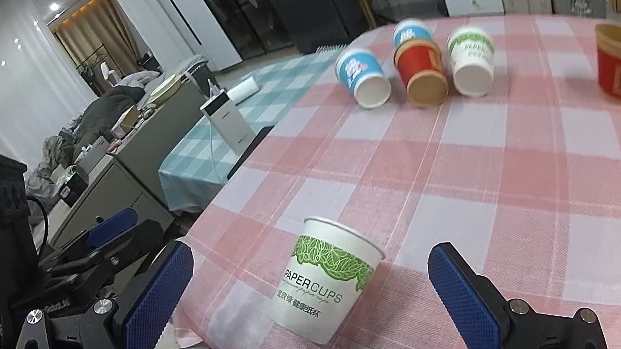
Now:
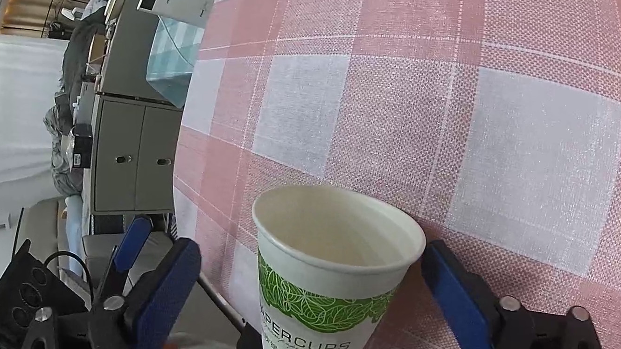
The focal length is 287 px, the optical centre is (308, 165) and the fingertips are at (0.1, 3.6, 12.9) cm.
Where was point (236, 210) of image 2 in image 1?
[246, 260]
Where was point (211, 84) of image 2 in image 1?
[251, 184]
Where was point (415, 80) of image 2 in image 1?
[388, 199]
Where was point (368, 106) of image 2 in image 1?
[359, 209]
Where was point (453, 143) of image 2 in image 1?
[401, 228]
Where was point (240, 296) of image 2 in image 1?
[222, 317]
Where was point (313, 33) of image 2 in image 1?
[336, 171]
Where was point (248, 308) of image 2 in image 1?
[224, 328]
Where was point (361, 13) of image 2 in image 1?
[367, 166]
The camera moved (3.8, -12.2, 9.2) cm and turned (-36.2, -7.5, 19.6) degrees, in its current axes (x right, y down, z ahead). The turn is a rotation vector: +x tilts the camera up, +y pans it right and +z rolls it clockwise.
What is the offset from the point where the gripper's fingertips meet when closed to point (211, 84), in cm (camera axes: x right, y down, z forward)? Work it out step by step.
In image 1: (251, 184)
Lens distortion: too large to triangulate
Estimated depth ≈ 27.5 cm
Right of the camera ≈ -10.0 cm
Down from the camera ≈ -8.4 cm
From the fingertips = (right, down, depth) - fingertips = (-10.0, -8.4, 27.5) - (0.1, 3.6, 12.9) = (-10.1, -12.0, 14.6) cm
Is that point where the fingertips would close? no
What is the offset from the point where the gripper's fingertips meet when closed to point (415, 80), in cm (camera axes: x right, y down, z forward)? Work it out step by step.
In image 1: (388, 199)
Lens distortion: small
With the camera's turn undone = (388, 199) rotated by (36.2, 7.5, -19.6) degrees = (422, -44)
Disparity in y = -44 - 80 = -124 px
Pixels from centre = -44 - 165 = -209 px
Depth = (focal length * move down - pixels from centre * move ahead) / disparity = (287 * (-12.2) - (-209) * 9.2) / (-124) = (-3501.4 - (-1922.8)) / (-124) = -1578.6 / (-124) = 12.7 cm
Right of the camera ≈ 5.2 cm
Down from the camera ≈ -4.1 cm
From the fingertips = (right, down, depth) - fingertips = (5.2, -4.1, 12.7) - (0.1, 3.6, 12.9) = (5.1, -7.7, -0.2) cm
Is that point where the fingertips would close? no
